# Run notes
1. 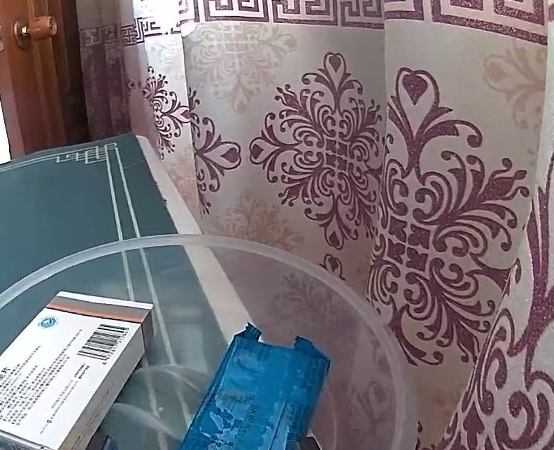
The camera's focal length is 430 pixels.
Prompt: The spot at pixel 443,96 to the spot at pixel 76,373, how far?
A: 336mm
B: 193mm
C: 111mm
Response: B

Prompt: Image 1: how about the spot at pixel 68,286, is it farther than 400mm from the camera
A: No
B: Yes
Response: A

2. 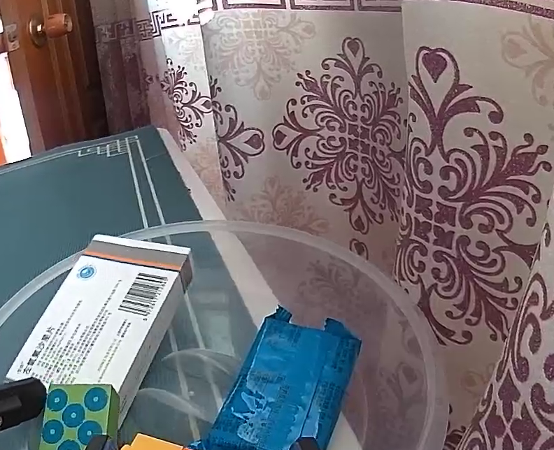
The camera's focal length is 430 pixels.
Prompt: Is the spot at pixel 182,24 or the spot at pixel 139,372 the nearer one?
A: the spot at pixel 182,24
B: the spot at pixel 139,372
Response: B

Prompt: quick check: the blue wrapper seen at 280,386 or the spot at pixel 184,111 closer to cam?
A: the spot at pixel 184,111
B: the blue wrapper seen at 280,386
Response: B

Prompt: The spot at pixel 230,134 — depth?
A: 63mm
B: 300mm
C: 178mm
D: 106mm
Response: B

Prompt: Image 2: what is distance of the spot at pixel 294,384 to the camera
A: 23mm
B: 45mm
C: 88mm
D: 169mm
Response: D

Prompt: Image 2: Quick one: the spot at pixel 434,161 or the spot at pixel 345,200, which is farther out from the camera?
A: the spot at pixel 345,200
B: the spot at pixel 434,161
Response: A

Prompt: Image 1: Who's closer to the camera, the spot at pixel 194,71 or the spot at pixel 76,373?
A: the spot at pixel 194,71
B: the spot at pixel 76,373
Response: B

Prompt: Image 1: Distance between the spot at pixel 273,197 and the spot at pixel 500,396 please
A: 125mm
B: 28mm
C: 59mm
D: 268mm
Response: D

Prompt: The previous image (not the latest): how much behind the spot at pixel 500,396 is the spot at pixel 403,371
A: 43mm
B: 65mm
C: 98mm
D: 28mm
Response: C

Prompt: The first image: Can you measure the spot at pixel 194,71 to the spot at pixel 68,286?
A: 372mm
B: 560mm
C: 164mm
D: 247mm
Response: C

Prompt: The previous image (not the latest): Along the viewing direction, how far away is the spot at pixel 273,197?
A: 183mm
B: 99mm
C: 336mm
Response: C

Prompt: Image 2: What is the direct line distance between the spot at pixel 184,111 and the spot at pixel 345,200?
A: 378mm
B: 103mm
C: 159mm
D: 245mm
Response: D

